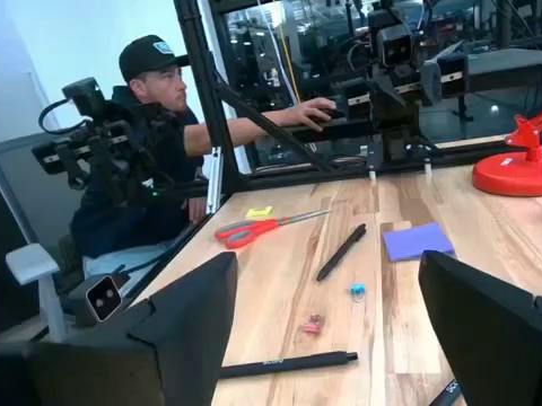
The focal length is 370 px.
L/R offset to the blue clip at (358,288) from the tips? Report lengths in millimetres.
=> 53 millimetres to the right
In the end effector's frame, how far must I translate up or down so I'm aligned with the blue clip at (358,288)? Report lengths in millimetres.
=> 173 millimetres down
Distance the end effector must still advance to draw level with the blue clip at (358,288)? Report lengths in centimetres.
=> 25.1 centimetres
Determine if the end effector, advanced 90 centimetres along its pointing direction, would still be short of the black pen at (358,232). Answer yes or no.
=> no
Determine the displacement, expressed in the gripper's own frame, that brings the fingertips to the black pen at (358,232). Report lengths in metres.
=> 0.072 metres to the right, 0.165 metres down, 0.378 metres forward
